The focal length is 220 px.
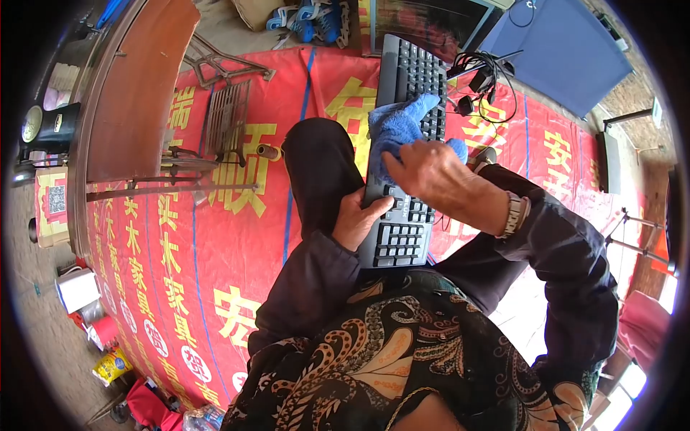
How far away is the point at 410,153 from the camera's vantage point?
0.802ft

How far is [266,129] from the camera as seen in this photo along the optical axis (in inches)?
32.33

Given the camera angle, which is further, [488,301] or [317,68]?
[317,68]

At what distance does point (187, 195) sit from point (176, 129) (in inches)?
15.61

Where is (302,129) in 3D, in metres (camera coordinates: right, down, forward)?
(-0.077, -0.149, 0.341)

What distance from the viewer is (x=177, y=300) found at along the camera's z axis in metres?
1.05

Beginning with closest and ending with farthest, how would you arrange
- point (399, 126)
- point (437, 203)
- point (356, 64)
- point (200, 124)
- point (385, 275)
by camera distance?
point (437, 203)
point (399, 126)
point (385, 275)
point (356, 64)
point (200, 124)

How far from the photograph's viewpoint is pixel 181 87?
840 mm

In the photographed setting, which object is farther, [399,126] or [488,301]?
[488,301]

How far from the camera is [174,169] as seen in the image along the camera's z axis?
0.52 m

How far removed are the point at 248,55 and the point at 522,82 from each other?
140.6 cm

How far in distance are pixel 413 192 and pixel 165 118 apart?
19.94 inches

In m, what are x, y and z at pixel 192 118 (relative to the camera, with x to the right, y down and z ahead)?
(-0.827, -0.533, 0.857)

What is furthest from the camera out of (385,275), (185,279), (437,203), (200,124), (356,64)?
(185,279)

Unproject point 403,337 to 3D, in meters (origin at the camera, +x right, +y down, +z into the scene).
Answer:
(0.064, 0.137, 0.222)

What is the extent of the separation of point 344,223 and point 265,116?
75.6cm

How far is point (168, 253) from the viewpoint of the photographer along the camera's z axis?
985mm

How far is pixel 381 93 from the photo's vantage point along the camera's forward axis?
321mm

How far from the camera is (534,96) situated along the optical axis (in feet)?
2.30

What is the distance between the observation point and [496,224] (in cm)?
19.9

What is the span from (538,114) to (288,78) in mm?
1245

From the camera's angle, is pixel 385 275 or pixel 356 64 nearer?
pixel 385 275

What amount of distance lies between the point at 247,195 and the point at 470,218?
88.1 cm
